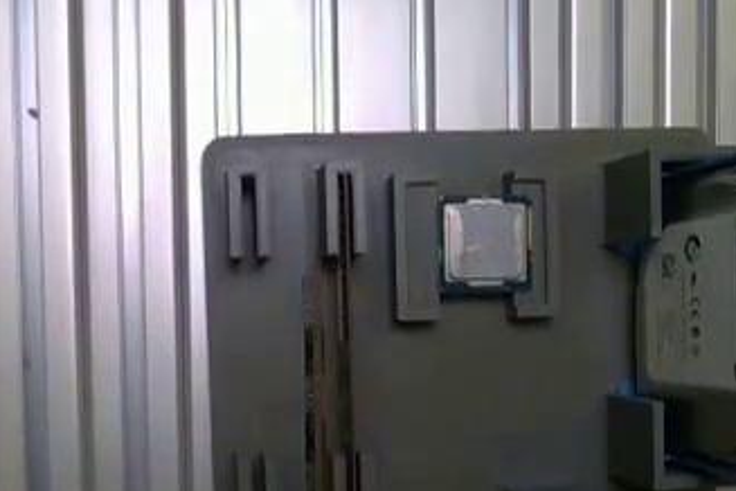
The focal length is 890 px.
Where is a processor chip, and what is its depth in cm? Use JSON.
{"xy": [485, 228], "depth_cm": 34.0}
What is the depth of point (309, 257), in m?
0.35
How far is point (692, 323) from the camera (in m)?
0.31
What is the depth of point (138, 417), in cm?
35.5
